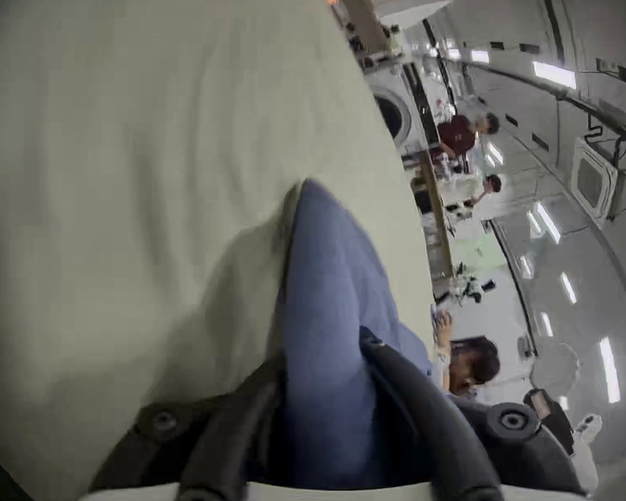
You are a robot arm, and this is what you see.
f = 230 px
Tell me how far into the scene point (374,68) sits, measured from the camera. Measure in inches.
41.1 in

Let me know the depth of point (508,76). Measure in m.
3.019 m

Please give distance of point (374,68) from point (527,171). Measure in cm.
692.7 cm

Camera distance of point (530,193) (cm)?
459.0 cm

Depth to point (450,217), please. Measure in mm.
3996 mm

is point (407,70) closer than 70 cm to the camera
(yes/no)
no

